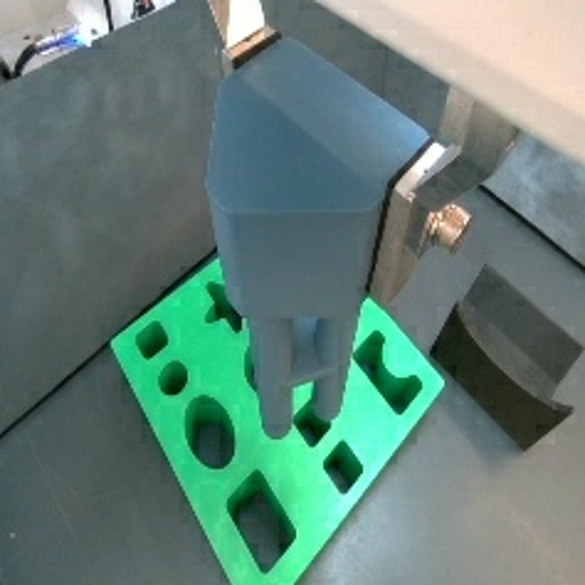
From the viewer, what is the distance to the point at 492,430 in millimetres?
400

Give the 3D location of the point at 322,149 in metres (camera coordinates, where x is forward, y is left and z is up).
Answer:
(0.121, -0.009, 0.034)

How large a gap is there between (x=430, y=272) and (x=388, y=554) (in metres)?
0.258

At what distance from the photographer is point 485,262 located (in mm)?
502

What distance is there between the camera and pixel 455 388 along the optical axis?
1.378 feet

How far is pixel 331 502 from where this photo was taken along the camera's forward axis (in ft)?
1.029

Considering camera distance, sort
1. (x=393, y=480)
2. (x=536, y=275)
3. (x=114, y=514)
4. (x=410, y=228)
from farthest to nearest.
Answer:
1. (x=536, y=275)
2. (x=393, y=480)
3. (x=114, y=514)
4. (x=410, y=228)

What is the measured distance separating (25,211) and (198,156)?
187 millimetres

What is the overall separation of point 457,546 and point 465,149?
338mm

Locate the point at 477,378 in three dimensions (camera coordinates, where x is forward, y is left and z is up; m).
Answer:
(0.399, -0.192, -0.067)

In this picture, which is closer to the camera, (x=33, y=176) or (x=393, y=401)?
(x=33, y=176)

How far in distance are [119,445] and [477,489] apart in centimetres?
34.8

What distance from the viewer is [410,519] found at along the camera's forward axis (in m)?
0.357

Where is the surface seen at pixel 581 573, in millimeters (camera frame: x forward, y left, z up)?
(345, -258, -189)

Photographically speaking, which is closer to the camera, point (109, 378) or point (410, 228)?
point (410, 228)

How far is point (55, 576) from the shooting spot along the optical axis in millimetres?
321

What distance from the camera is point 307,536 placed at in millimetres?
302

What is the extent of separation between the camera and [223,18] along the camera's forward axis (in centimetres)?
13.5

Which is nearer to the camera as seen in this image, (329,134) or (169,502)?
(329,134)

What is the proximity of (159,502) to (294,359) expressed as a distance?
0.233 metres

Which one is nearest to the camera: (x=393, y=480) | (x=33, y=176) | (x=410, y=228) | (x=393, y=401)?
(x=410, y=228)

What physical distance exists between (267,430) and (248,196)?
5.50 inches

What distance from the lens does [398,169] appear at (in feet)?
0.384
